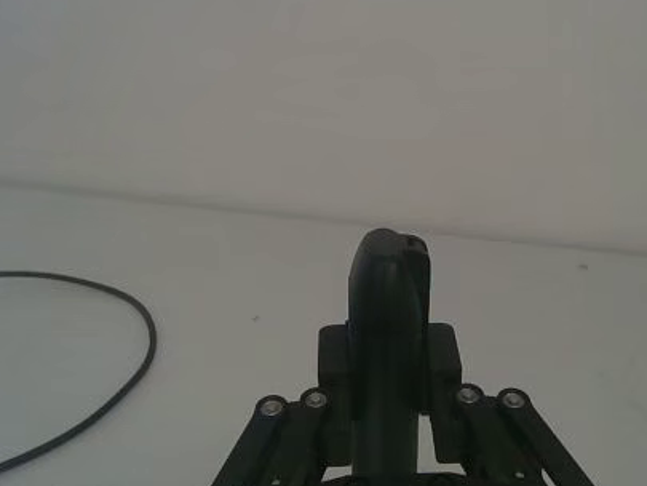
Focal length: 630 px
Query: With the spot at pixel 489,290 as zero, what's the depth of the spot at pixel 607,232?
a) 79.9cm
b) 9.4cm
c) 39.1cm
d) 19.2cm
Result: b
Query: Find the depth of the spot at pixel 71,258.
a) 80.5cm
b) 48.4cm
Result: b
Query: Quick one: depth of the spot at pixel 155,341?
a) 136.6cm
b) 74.3cm
c) 40.4cm
d) 22.0cm
Result: c
Query: From this vantage point, how far off is the spot at pixel 272,183?
a) 114.3cm
b) 60.9cm
Result: b
Query: Which of the spot at pixel 194,21 and the spot at pixel 3,352 is at the greater distance from the camera?
a) the spot at pixel 3,352
b) the spot at pixel 194,21
Result: b
